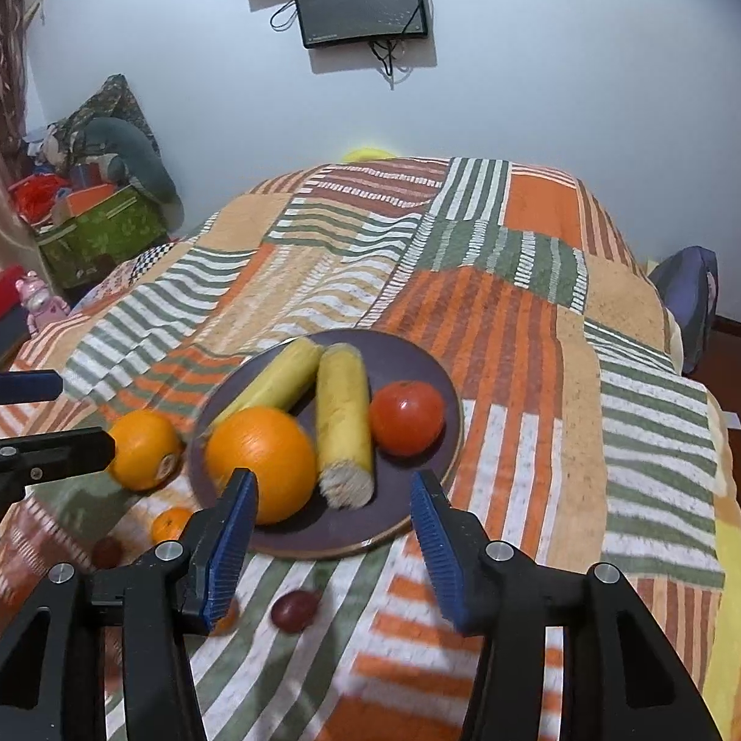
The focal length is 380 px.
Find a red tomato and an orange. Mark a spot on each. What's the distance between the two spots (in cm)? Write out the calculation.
Red tomato: pixel (404, 409), depth ≈ 21.3 cm
Orange: pixel (265, 442), depth ≈ 19.4 cm
Gap across the image ≈ 7.7 cm
Depth gap = 21.3 - 19.4 = 1.9 cm
Straight-line distance = sqrt(gap across the image^2 + depth gap^2) = sqrt(7.7^2 + 1.9^2) = 7.9 cm
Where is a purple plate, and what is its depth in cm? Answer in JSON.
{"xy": [319, 532], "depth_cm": 20.5}
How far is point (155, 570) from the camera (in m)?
0.068
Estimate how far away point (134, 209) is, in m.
1.336
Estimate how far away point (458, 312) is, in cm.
34.4
